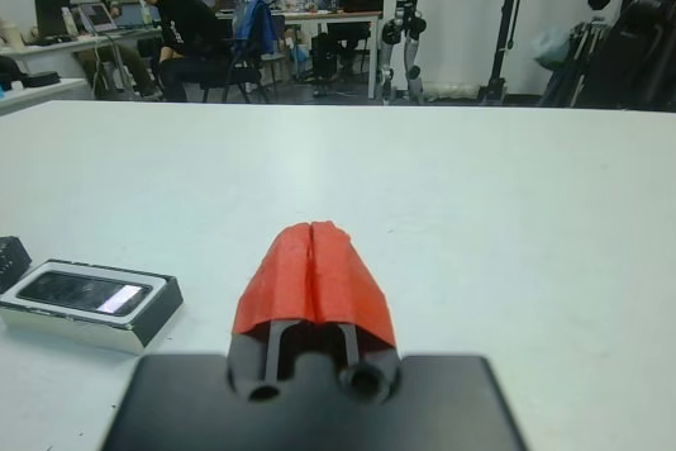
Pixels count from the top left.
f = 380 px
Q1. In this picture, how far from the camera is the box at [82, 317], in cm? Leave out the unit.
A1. 21.7

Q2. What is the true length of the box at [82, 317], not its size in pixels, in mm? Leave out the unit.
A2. 107

